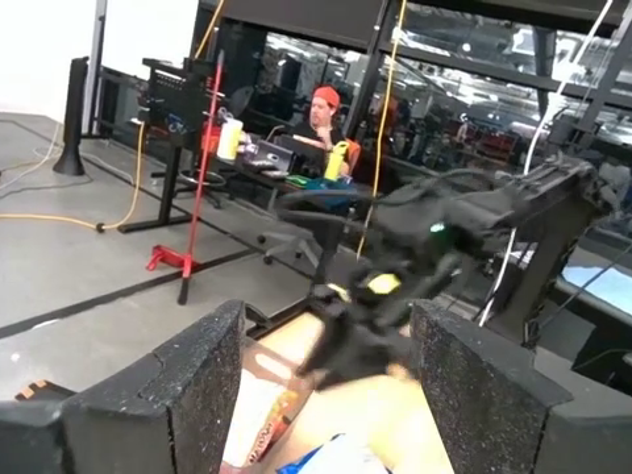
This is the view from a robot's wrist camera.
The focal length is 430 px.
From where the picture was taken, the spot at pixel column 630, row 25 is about 2.9 metres away.
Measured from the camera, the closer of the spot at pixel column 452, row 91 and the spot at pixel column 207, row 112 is the spot at pixel column 207, row 112.
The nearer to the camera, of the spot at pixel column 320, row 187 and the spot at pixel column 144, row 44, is the spot at pixel column 320, row 187.
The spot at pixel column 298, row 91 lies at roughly 3.7 metres from the camera.
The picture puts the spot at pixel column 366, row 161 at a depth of 3.5 metres.
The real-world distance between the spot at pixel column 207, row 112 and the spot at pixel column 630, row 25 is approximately 2.8 metres.
